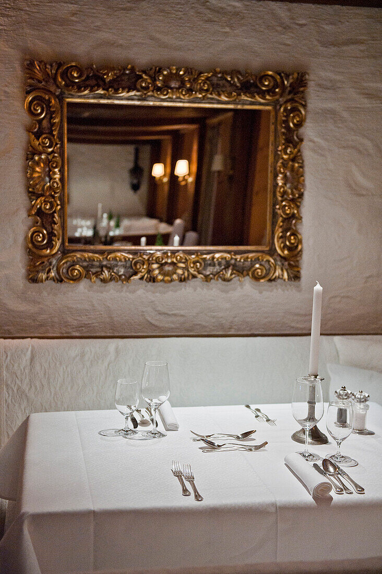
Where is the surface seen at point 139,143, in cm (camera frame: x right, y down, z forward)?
(-23, -63, 245)

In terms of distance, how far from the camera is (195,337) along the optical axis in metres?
2.50

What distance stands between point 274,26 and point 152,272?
1.23 meters

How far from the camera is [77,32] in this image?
7.72ft

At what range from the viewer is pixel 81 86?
2357 millimetres

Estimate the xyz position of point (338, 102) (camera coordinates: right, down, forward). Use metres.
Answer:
(0.69, -0.86, 2.60)

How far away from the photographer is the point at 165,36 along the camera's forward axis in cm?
242

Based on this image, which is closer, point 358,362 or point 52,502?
point 52,502

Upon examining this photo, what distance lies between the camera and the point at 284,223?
2.61m

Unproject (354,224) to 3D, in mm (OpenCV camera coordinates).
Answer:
(790, -304, 2693)

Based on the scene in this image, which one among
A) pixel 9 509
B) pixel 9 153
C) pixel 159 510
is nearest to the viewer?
pixel 159 510

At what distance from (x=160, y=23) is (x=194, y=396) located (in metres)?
1.62

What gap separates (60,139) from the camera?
7.83ft

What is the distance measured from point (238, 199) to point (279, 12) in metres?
0.85

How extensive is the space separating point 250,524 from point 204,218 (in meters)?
1.55

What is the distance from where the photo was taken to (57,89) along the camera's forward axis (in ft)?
7.71

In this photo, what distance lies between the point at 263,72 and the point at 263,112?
0.17m

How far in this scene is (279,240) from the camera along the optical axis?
261cm

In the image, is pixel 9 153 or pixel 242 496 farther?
pixel 9 153

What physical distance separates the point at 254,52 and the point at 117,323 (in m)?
1.36

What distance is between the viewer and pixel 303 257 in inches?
105

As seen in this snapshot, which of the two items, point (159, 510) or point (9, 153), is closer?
point (159, 510)

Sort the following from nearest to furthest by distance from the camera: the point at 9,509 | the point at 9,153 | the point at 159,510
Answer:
1. the point at 159,510
2. the point at 9,509
3. the point at 9,153
